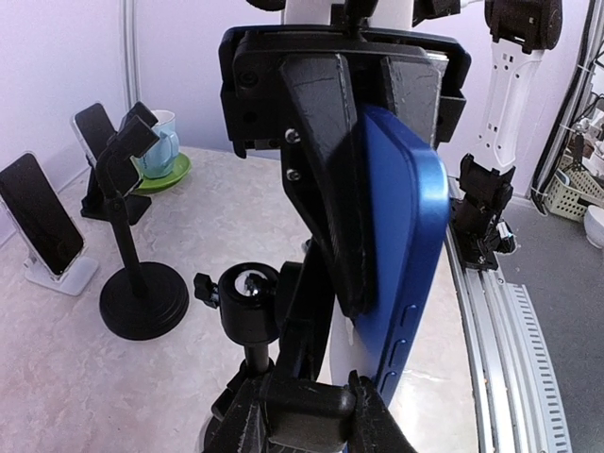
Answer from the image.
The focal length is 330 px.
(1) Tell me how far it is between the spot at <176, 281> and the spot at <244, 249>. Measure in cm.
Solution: 11.2 cm
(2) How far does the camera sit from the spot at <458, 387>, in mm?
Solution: 316 mm
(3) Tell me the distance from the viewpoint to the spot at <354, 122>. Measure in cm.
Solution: 8.6 cm
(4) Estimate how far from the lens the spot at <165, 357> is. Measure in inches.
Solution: 12.4 in
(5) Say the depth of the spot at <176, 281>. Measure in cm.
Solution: 38.5 cm
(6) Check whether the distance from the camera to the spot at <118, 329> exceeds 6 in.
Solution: yes
